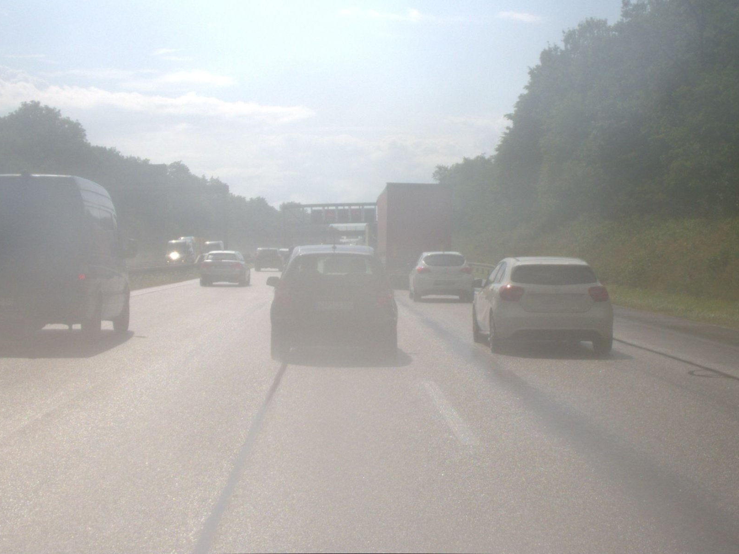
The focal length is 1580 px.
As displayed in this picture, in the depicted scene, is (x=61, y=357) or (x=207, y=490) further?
(x=61, y=357)

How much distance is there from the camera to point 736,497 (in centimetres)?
977

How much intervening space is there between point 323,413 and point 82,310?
9.52 m

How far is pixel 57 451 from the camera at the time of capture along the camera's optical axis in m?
11.5

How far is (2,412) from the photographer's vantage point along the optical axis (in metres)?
14.7

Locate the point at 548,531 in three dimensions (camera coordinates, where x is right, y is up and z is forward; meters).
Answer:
(0.97, -1.38, 8.62)

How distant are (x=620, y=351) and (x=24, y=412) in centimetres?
1056

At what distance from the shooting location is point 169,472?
1092 cm

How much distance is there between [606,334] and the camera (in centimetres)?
2237

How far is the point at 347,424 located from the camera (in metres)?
13.8

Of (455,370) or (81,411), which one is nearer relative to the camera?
(81,411)

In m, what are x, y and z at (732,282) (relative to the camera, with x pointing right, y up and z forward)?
(10.79, -0.17, 47.16)

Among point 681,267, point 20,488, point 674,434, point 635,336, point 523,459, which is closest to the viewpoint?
point 20,488

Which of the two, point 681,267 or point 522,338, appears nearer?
point 522,338

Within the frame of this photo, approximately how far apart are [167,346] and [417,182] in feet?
125

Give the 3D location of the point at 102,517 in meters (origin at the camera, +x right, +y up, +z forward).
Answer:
(-1.52, -1.36, 8.97)

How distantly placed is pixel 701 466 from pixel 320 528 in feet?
12.3

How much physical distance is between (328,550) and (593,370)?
1219 cm

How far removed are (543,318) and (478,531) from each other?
13.9m

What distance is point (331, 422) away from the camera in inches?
552

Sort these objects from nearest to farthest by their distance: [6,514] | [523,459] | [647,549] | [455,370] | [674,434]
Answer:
[647,549]
[6,514]
[523,459]
[674,434]
[455,370]

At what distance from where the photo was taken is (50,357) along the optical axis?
70.5 ft

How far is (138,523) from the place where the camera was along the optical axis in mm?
8653
